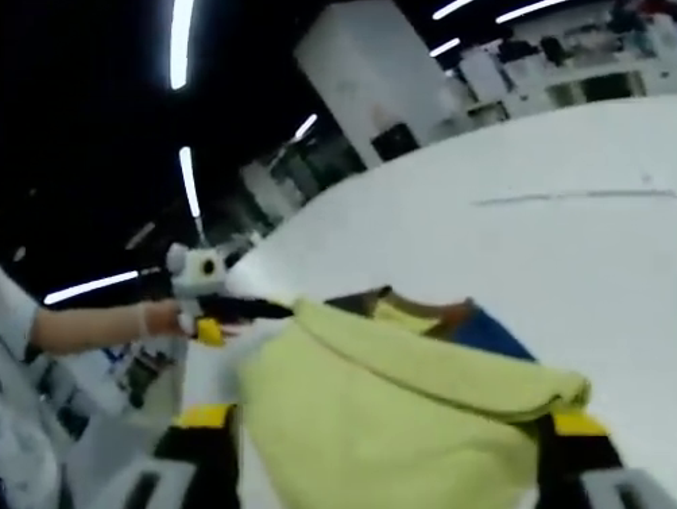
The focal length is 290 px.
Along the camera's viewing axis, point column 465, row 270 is 269 mm out.
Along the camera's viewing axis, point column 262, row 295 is 668 mm out.
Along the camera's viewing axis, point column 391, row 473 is 134 mm out.
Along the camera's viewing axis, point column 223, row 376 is 418 mm out.
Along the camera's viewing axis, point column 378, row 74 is 2351 mm out.
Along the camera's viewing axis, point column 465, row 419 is 133 mm out.
